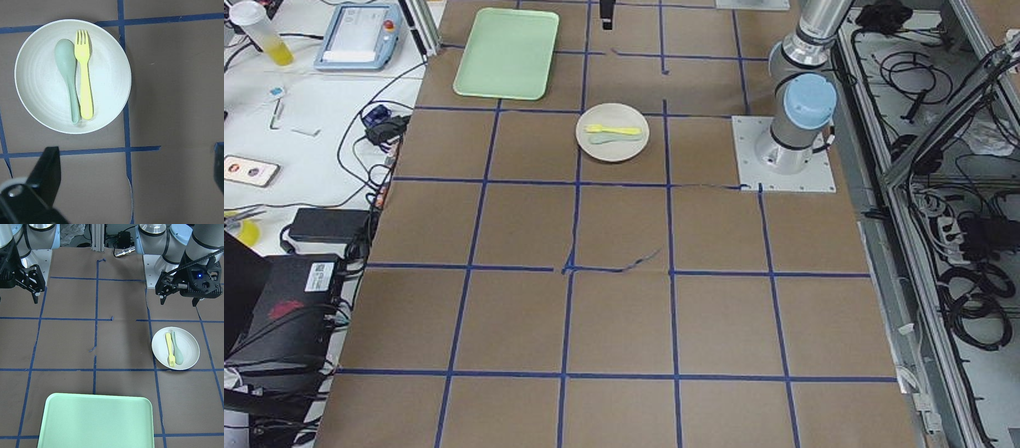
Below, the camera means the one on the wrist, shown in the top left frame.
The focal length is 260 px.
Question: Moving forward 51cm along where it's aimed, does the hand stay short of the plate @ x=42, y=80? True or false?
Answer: False

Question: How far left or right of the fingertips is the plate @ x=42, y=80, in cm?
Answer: 15.4cm to the left

